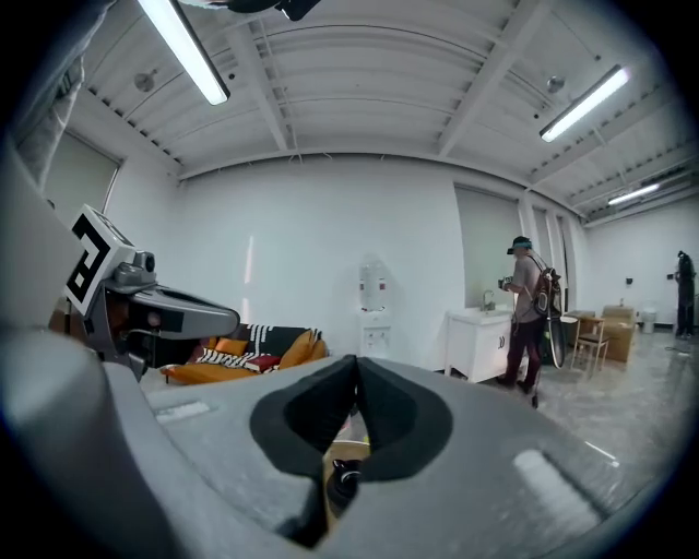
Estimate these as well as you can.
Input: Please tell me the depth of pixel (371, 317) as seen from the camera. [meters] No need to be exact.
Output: 1.45m.
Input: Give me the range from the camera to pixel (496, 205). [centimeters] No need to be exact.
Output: 197cm.
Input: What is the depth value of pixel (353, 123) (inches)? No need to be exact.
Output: 58in.
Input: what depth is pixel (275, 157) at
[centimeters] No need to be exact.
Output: 177cm.
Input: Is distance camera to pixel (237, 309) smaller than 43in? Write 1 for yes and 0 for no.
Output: 0
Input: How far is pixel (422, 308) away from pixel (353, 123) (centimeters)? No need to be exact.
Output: 222cm.
